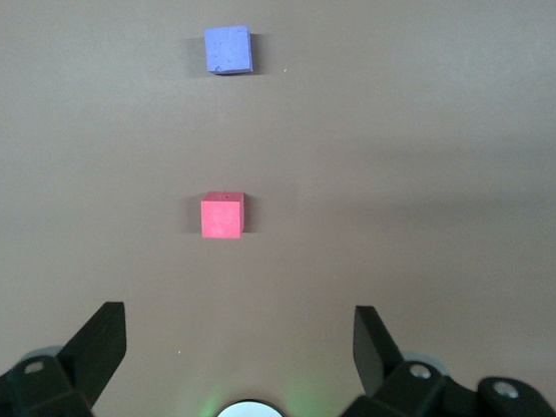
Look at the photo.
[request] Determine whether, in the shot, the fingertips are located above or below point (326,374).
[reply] above
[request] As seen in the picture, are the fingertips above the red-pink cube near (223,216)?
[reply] no
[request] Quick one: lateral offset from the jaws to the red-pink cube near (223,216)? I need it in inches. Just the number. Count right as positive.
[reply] -2.1
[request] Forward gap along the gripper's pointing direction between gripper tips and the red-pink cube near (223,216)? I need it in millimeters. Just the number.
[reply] 428
